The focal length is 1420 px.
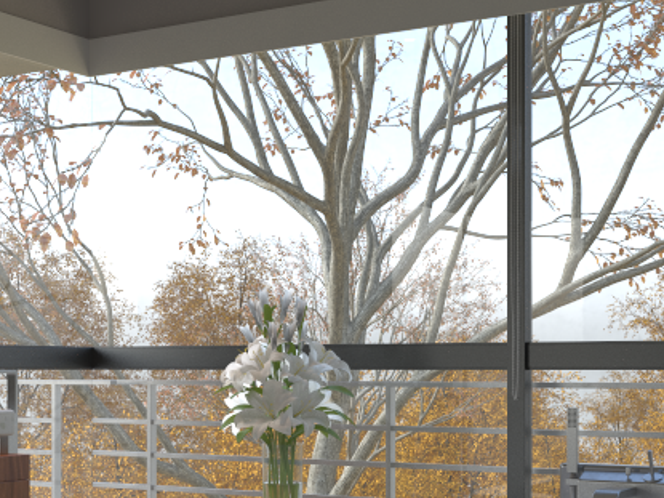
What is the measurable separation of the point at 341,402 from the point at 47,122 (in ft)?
16.7

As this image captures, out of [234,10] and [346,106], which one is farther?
[346,106]

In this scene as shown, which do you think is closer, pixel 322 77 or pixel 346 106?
pixel 322 77

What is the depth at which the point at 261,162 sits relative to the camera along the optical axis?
2031cm

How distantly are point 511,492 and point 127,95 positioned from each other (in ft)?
14.9

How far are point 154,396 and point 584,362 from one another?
619cm

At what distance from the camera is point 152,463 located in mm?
10145

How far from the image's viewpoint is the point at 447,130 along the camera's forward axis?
61.9ft

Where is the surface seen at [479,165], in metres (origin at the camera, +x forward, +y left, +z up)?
(18.54, -1.84, 1.04)

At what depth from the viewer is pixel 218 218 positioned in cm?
793

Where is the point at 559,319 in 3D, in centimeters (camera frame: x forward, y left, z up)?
(658, -102, -32)

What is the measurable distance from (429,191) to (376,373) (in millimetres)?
25572

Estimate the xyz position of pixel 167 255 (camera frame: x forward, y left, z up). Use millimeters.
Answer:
(8071, 938, -34)

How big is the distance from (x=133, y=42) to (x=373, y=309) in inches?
516

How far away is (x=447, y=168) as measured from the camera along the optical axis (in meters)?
7.10

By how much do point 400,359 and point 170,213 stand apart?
3315 millimetres

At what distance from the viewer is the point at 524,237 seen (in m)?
4.89

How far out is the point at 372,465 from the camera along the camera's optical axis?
29.3 ft

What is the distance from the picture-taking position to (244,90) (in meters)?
21.2

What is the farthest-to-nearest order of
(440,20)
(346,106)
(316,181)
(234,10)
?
(346,106), (316,181), (234,10), (440,20)

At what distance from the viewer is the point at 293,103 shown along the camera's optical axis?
1703 cm

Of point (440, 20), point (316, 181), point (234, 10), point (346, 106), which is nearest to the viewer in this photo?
point (440, 20)
